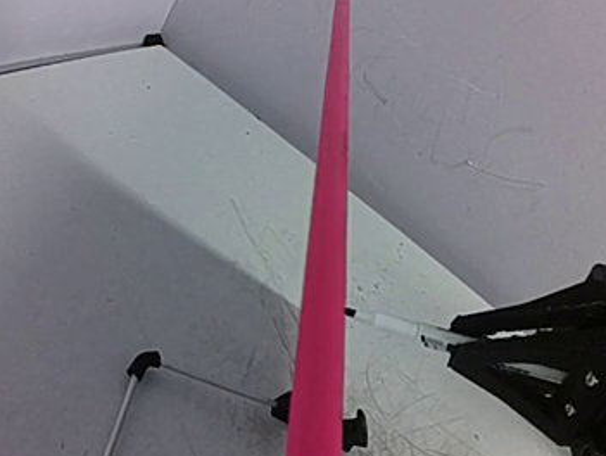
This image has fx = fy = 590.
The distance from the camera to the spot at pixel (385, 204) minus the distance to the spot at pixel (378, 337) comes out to 20.2 centimeters.
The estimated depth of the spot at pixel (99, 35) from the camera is 67.9 centimeters.
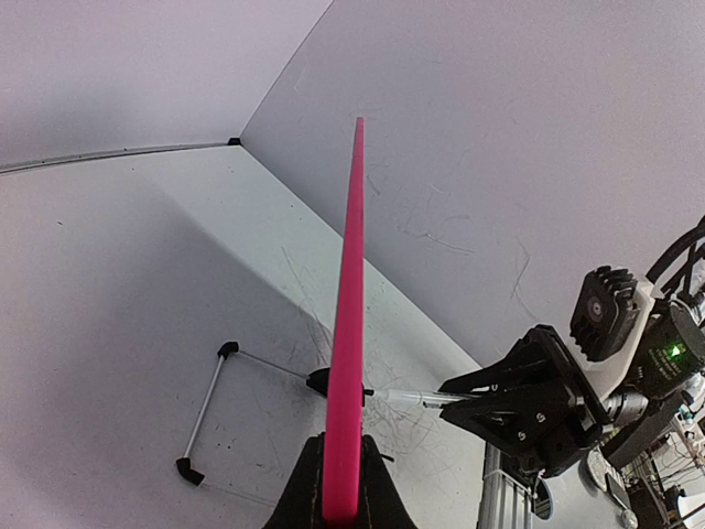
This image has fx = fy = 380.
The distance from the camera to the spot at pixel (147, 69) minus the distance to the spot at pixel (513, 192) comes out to -19.0 centimeters.
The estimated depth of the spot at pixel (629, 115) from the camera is 50.7 centimeters.
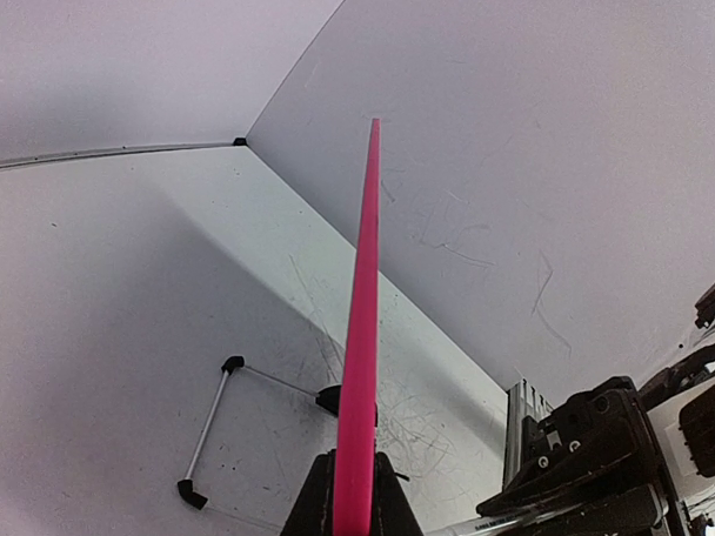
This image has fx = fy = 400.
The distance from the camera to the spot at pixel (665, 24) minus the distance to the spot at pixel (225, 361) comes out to 9.2 centimeters.
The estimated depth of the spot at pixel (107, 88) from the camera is 41.0 centimeters.
